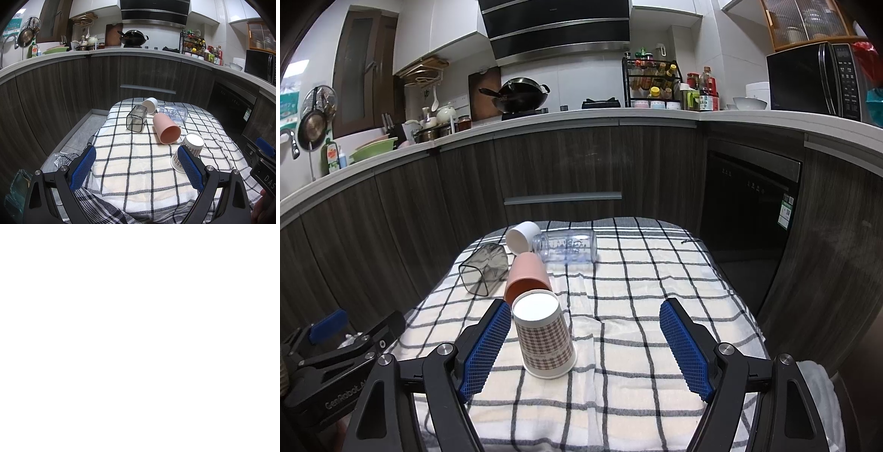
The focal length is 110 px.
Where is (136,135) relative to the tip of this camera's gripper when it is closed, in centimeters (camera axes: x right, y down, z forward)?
(0.1, 3.0, 22.7)

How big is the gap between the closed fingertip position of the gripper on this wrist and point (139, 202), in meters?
0.15

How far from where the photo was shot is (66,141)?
0.85m

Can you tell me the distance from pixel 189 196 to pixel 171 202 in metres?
0.05

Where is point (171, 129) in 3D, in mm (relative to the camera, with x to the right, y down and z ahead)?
(114, 42, 335)

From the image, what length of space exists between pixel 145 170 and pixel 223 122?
849 mm

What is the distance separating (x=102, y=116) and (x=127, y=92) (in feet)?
1.55

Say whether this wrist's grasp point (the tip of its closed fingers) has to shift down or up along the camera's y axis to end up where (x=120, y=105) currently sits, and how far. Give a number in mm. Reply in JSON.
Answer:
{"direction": "up", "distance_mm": 95}

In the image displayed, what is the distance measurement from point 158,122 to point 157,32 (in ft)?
4.87

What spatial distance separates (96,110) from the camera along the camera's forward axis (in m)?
1.30

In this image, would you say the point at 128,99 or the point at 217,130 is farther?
the point at 128,99

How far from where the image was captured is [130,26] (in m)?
1.14

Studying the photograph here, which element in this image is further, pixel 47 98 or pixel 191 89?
pixel 191 89

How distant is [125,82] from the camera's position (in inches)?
41.83

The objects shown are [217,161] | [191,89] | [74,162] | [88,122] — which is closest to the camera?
[74,162]

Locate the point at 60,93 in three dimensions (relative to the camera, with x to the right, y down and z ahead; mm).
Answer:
(-627, -196, 697)

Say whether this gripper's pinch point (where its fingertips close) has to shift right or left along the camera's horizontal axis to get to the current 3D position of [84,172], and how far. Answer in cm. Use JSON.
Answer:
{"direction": "left", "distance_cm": 4.5}

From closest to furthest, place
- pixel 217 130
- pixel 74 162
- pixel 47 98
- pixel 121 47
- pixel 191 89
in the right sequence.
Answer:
pixel 74 162
pixel 217 130
pixel 47 98
pixel 191 89
pixel 121 47

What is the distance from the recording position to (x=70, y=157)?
0.627 feet

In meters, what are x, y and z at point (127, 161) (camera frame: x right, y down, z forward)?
(-0.025, 0.118, 0.266)

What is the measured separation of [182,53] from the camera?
42.29 inches

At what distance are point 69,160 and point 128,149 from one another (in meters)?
0.17

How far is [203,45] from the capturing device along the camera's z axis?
3.146 ft

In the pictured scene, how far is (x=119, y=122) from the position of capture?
16.44 inches

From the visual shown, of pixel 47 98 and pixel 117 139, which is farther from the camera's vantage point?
pixel 47 98

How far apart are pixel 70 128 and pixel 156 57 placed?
1.09 m

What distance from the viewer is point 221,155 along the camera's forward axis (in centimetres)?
26.9
